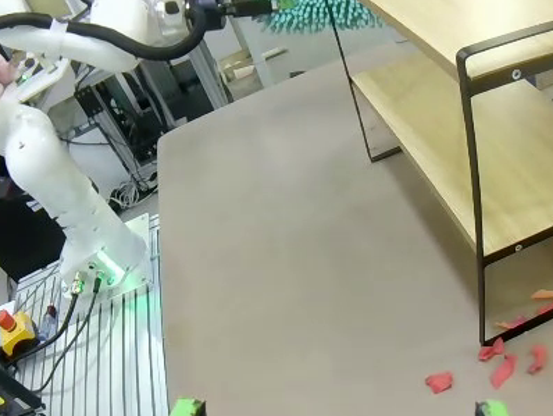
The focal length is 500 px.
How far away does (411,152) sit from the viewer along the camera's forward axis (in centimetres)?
56.0

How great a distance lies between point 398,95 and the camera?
0.656m

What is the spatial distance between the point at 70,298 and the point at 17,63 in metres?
2.331

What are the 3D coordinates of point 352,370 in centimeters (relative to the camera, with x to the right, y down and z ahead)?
(8.9, 19.1, 56.6)

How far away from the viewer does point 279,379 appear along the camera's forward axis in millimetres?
593

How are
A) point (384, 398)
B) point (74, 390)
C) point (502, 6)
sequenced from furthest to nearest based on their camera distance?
point (74, 390) → point (384, 398) → point (502, 6)

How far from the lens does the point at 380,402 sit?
1.718 ft

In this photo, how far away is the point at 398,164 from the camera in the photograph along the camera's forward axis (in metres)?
0.802

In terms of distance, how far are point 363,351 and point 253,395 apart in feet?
0.481

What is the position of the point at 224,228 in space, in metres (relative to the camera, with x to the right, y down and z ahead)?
(-0.088, 0.034, 0.840)

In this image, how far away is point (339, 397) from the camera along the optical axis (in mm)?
546

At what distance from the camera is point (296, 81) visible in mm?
1134

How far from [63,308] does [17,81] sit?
2.036m

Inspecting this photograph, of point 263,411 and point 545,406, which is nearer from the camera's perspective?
point 545,406

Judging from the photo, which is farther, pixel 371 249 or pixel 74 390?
pixel 74 390

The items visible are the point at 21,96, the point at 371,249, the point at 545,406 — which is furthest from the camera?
the point at 21,96

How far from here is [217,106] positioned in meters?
2.533

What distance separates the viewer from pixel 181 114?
2.576 meters

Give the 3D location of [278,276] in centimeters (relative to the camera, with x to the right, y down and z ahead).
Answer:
(0.3, 9.8, 71.7)

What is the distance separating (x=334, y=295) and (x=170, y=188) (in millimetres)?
466

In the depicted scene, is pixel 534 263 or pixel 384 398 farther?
pixel 534 263

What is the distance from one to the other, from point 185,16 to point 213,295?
469 millimetres

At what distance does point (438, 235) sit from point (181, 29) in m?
0.539
